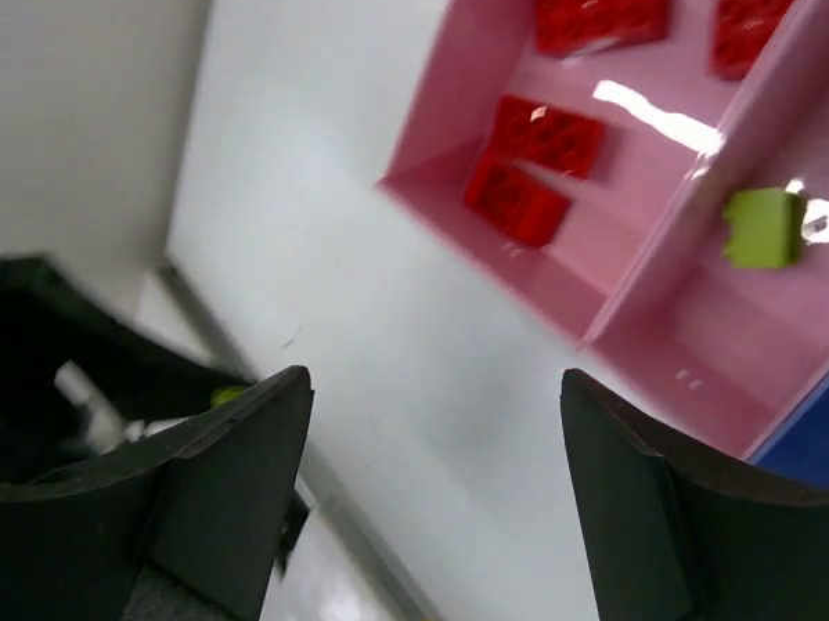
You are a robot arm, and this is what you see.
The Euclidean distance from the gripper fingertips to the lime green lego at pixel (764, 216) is 15.6 cm.
